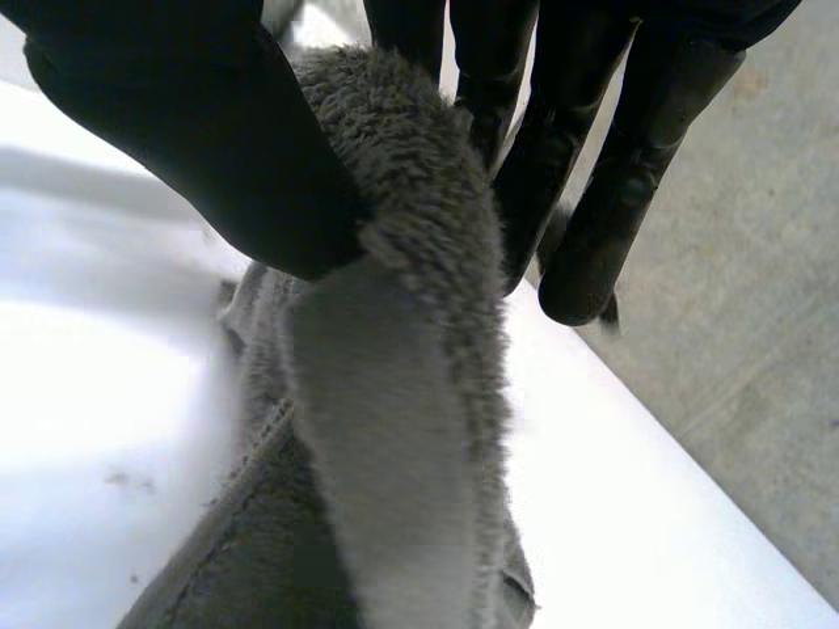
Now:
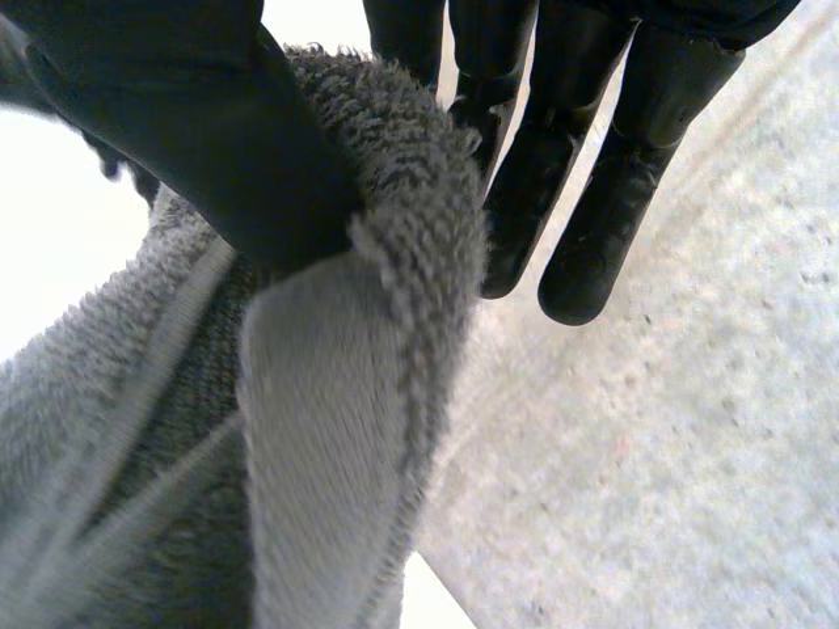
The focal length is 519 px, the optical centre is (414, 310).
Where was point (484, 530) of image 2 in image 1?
[793, 459]
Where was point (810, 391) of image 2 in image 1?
out of view
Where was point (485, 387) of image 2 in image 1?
[793, 306]
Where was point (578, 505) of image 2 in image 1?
out of view
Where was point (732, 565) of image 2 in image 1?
out of view
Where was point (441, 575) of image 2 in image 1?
[737, 500]
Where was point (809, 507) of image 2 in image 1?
out of view
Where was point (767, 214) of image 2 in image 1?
out of view
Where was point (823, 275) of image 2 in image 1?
out of view
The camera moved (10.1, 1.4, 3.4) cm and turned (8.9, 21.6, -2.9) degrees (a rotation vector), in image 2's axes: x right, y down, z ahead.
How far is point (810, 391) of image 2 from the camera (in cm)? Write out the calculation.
Match in image 1: out of view, so can't triangulate
Depth ≈ 54.8 cm
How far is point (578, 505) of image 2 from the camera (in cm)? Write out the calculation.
Match in image 1: out of view, so can't triangulate
Depth ≈ 62.3 cm
